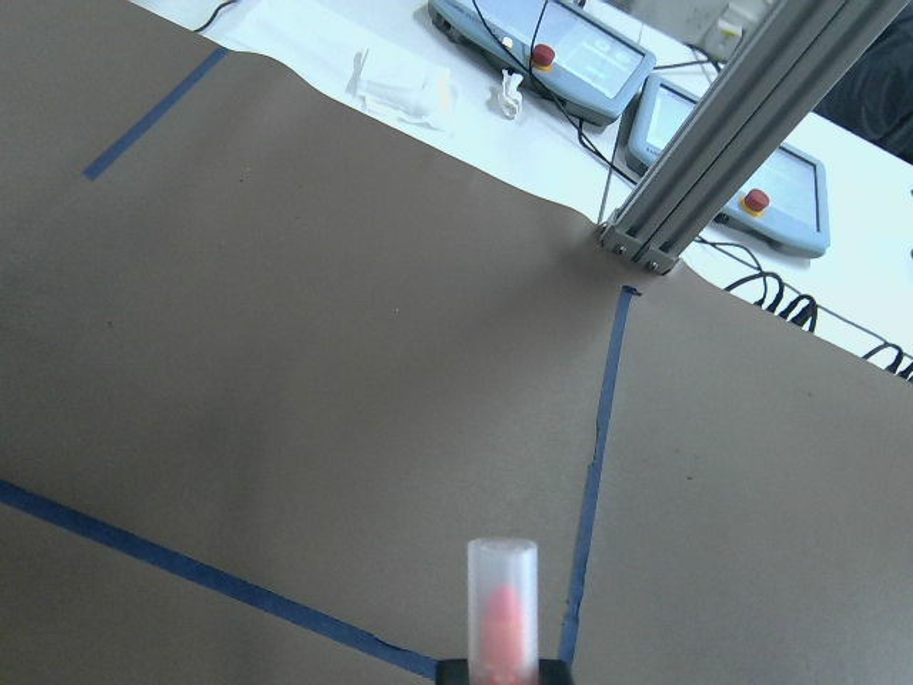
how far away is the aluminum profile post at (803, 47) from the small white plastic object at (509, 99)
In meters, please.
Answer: 0.449
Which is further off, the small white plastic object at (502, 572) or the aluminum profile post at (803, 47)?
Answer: aluminum profile post
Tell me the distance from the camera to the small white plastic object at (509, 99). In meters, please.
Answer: 0.829
